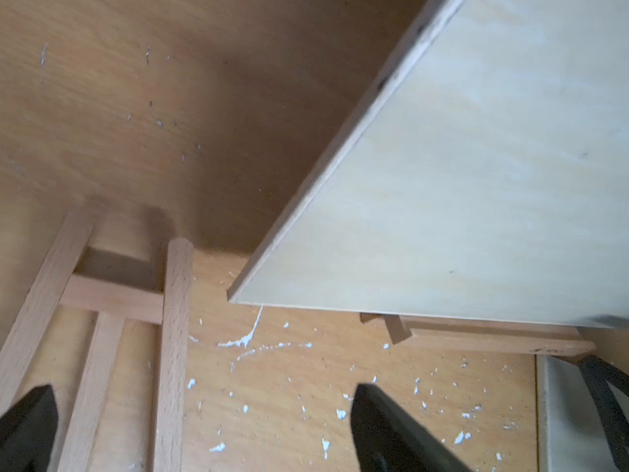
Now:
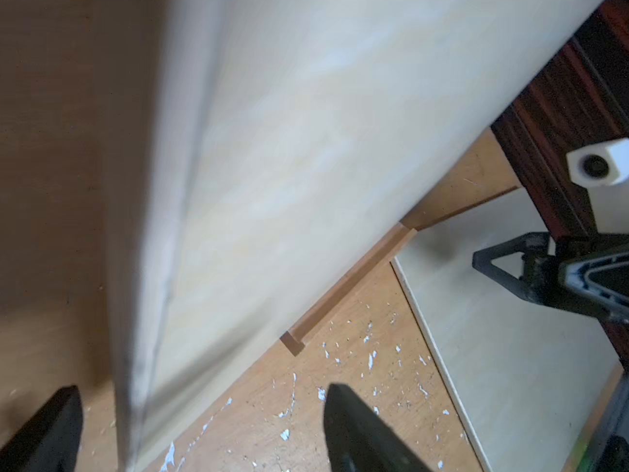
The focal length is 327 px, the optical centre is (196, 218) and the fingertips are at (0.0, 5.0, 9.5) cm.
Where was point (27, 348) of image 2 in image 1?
[193, 190]
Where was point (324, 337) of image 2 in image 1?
[421, 373]
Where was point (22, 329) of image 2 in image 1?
[198, 177]
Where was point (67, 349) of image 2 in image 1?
[218, 210]
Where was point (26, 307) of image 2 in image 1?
[208, 166]
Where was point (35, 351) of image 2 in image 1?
[196, 195]
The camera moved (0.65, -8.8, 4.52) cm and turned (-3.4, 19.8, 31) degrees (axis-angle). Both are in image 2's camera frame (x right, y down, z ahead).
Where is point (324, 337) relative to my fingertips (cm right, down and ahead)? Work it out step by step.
Match in image 1: (421, 373)
Lens distortion: small
Corrected for the turn = (421, 373) rotated by (3.4, -19.8, -31) degrees = (316, 241)
Parallax in y = 241 - 337 = -96 px
Pixels from centre = 241 - 218 = 23 px
Depth = (focal length · move down - pixels from centre · move ahead) / parallax = (327 · (-8.8) - 23 · 4.52) / (-96) = (-2877.6 - 103.96) / (-96) = -2981.56 / (-96) = 31.1 cm
Right of the camera ≈ 12.1 cm
Down from the camera ≈ 10.6 cm
From the fingertips = (right, down, depth) - fingertips = (12.1, 10.6, 31.1) - (0.0, 5.0, 9.5) = (12.1, 5.6, 21.6) cm
If I closed now, would that point be between the fingertips? no
